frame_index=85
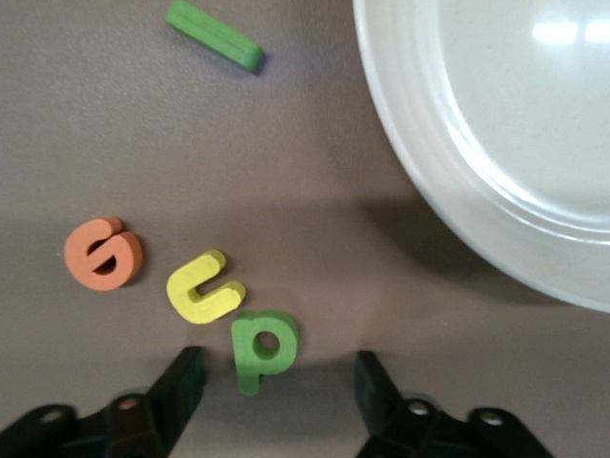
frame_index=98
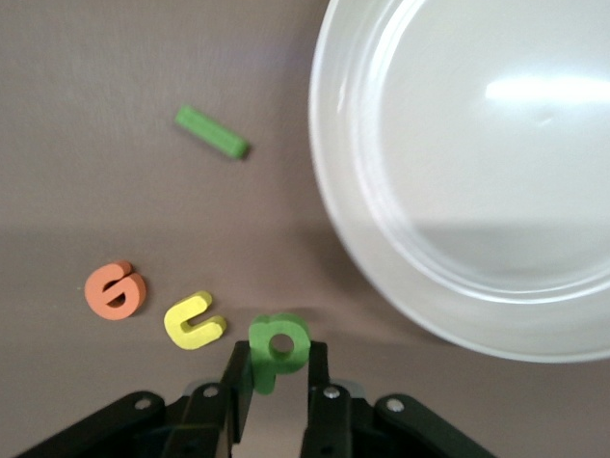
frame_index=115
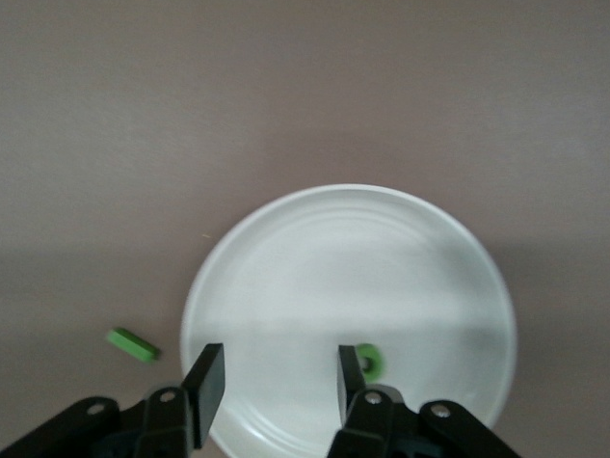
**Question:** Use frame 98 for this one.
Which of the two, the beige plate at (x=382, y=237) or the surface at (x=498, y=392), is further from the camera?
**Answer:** the surface at (x=498, y=392)

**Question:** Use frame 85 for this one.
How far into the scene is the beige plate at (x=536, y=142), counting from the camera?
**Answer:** 12.3 cm

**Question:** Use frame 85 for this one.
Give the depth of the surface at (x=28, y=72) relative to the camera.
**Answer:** 13.0 cm

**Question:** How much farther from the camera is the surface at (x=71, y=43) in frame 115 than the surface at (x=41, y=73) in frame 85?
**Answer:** 10.5 cm

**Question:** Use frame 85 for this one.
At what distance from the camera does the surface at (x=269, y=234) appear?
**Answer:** 13.9 cm

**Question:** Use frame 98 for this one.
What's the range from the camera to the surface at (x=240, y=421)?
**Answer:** 13.0 cm

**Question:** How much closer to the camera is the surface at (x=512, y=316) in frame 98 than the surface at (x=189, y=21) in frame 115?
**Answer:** 7.1 cm

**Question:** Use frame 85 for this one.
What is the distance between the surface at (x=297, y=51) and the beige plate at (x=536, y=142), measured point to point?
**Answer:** 8.5 cm

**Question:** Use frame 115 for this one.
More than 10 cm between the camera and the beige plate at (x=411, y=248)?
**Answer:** yes

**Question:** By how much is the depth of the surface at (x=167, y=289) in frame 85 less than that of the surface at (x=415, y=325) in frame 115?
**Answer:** 9.5 cm

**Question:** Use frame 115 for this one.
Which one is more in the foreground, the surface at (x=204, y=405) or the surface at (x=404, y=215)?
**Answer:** the surface at (x=204, y=405)

